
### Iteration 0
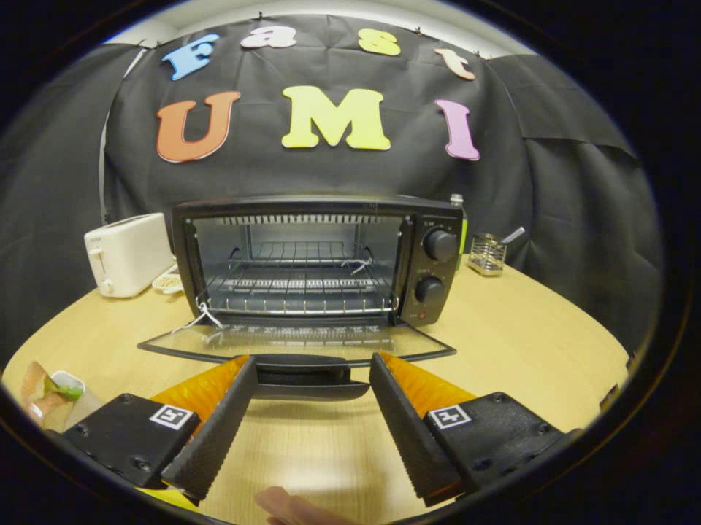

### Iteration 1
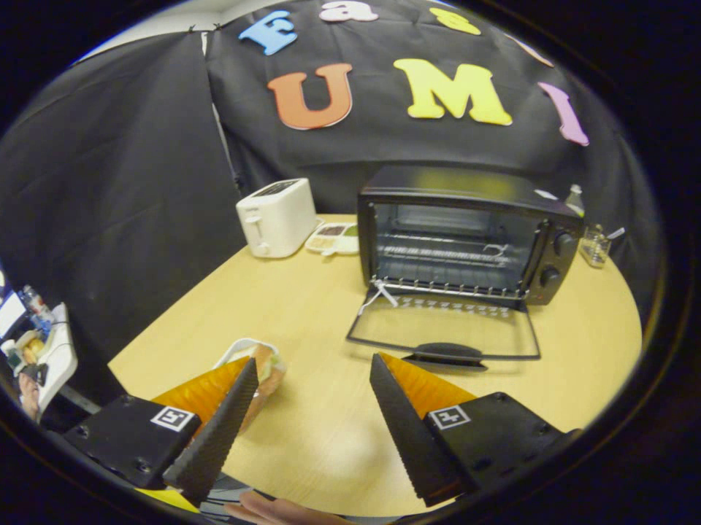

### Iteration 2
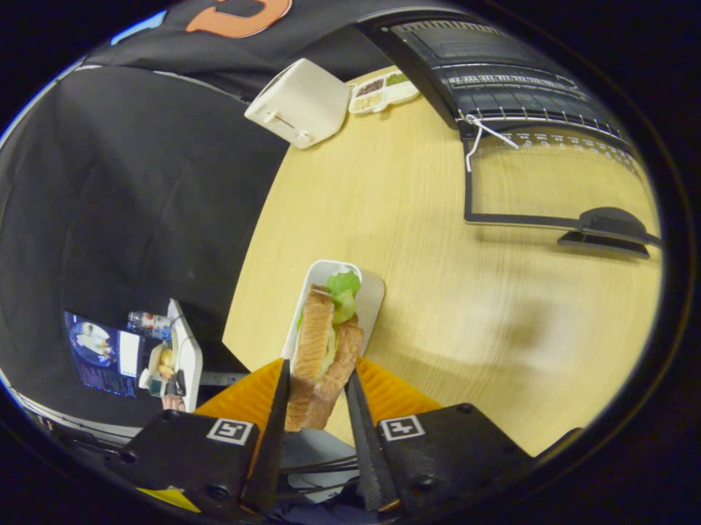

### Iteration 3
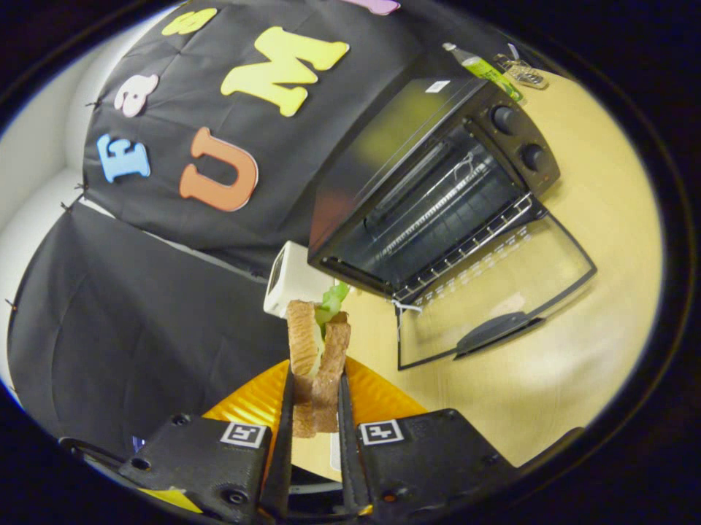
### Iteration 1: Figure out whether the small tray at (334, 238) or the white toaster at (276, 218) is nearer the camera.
the white toaster

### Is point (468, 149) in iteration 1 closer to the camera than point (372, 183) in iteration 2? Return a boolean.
false

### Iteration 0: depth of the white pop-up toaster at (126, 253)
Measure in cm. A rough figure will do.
about 29 centimetres

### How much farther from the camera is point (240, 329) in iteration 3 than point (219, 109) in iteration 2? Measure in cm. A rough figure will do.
25 centimetres

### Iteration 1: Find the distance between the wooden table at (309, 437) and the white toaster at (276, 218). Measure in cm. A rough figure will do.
about 44 centimetres

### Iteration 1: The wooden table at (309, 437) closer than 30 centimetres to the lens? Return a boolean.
true

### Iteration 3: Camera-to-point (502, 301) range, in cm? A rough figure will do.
about 26 centimetres

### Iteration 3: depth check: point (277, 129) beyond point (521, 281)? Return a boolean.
true

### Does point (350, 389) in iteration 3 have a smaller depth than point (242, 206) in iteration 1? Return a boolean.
true

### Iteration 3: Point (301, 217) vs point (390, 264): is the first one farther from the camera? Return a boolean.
true

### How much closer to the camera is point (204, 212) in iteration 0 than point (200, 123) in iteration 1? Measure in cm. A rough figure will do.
40 centimetres

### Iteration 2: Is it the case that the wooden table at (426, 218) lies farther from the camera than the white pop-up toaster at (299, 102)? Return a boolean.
false

